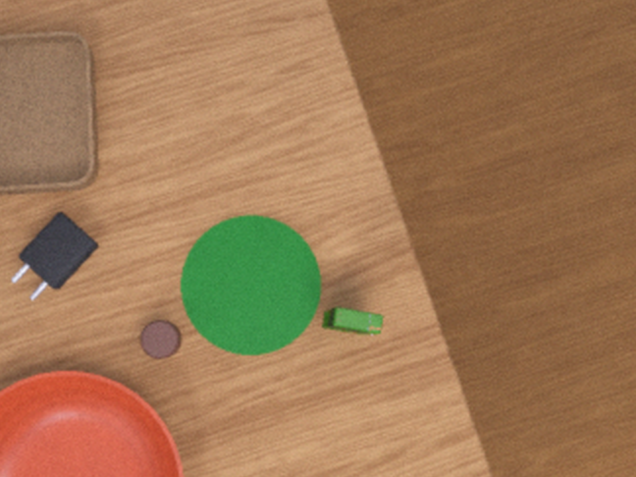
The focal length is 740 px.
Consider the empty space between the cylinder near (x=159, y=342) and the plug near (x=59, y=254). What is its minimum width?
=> Approximately 6.8 centimetres
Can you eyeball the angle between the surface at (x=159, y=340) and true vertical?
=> Approximately 90°
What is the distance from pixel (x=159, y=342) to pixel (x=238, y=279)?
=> Approximately 7.4 centimetres
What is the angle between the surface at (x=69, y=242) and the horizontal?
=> Approximately 0°
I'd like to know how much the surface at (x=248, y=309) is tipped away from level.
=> Approximately 0°
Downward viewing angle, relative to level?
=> Approximately 81°
